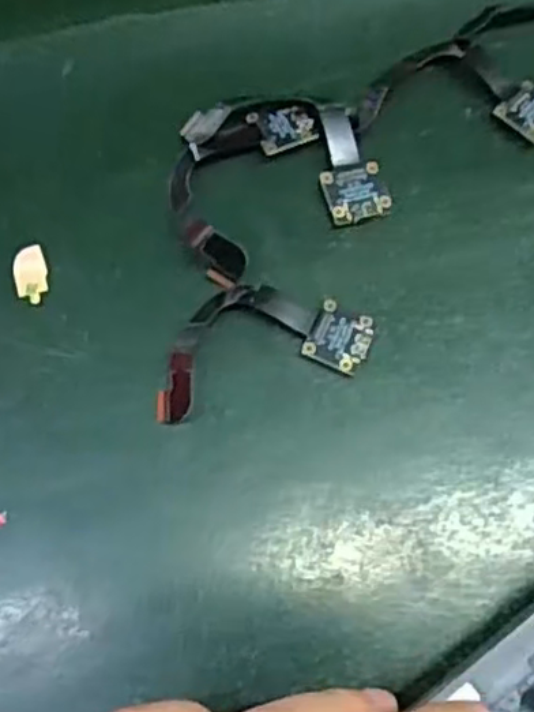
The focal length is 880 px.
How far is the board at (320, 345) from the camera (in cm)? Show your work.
Opposite edges: (159, 391), (374, 331)
Physical span ≈ 6.9 cm
Apparent span = √((374 - 159)² + (391 - 331)²) = 223 px
Distance from the camera = focal length · physical span / apparent span = 880 · 6.9 / 223 = 27.2 cm
